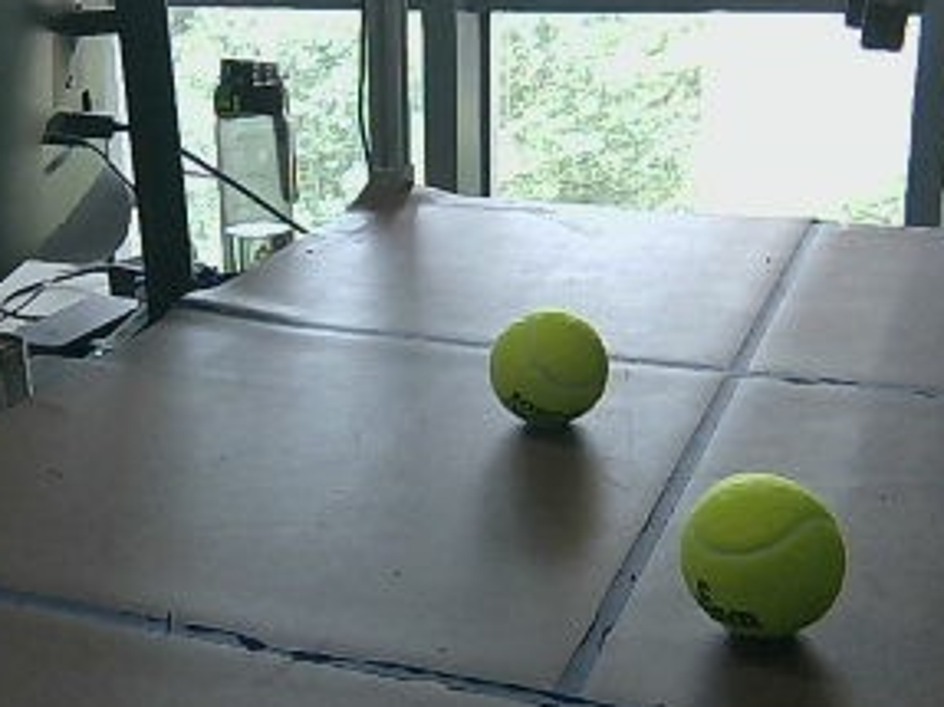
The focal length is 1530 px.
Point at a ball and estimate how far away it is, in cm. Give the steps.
Pixel: (761, 544)
Opposite edges: (682, 555), (843, 555)
Size in the image = 843 − 682 = 161 px
Actual size ≈ 6.4 cm
Distance from the camera = focal length × actual size ÷ size in the image = 1530 × 6.4 ÷ 161 = 60.8 cm
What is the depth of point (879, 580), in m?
0.69
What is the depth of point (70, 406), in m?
0.93
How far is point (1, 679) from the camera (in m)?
0.63
